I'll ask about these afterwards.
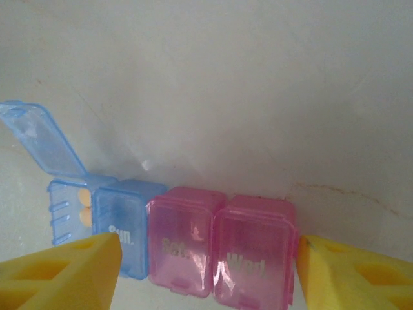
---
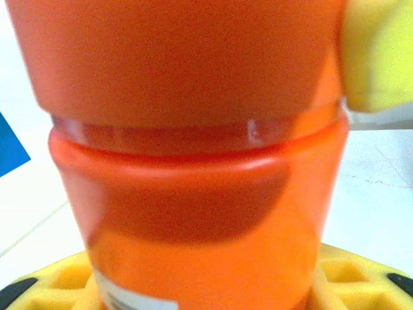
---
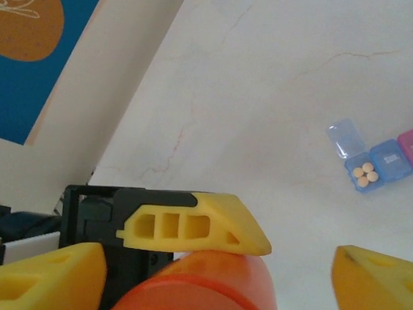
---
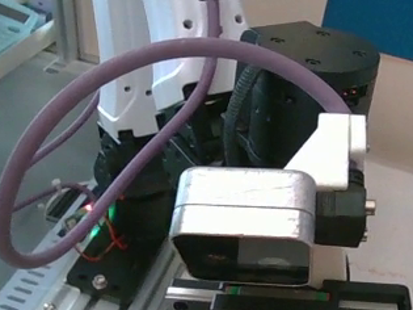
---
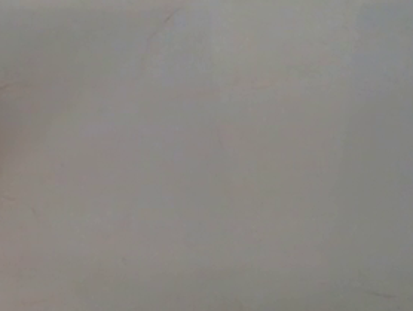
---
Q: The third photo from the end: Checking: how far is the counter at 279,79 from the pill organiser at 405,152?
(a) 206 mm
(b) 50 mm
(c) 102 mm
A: (a) 206 mm
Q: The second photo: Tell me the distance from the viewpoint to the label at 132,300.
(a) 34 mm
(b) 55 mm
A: (b) 55 mm
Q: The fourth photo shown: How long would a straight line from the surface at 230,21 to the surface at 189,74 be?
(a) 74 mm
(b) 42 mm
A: (b) 42 mm
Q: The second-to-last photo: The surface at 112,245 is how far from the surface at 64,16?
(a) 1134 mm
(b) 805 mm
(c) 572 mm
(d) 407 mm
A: (d) 407 mm
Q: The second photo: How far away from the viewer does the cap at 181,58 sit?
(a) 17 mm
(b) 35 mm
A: (b) 35 mm
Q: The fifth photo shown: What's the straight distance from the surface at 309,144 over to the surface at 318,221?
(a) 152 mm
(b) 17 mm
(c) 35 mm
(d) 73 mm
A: (c) 35 mm
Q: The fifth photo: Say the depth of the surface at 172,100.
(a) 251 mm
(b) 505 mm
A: (a) 251 mm
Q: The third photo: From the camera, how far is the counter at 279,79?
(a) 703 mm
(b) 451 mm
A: (b) 451 mm
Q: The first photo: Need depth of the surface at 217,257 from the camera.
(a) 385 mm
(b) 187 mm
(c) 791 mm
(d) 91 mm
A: (d) 91 mm
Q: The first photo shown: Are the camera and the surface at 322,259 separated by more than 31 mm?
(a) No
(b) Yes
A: (b) Yes
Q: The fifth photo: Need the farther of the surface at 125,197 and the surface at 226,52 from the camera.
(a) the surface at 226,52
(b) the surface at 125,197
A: (a) the surface at 226,52
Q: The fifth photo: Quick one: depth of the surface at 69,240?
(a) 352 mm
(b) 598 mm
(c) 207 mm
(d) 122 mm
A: (c) 207 mm
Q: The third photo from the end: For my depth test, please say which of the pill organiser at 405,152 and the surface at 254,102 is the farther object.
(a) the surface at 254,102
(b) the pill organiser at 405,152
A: (a) the surface at 254,102
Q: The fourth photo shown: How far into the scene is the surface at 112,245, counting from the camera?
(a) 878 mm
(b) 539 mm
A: (b) 539 mm
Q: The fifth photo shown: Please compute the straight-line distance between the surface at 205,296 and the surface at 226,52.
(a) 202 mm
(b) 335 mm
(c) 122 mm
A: (c) 122 mm
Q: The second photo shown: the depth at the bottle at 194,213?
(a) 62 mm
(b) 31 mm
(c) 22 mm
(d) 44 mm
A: (d) 44 mm
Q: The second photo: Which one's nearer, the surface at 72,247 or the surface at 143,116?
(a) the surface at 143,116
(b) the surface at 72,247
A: (a) the surface at 143,116
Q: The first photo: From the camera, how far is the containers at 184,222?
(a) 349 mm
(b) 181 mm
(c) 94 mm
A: (c) 94 mm
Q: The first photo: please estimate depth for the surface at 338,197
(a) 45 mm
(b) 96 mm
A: (b) 96 mm
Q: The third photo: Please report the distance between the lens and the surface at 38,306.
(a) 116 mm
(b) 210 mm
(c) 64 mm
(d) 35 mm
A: (c) 64 mm
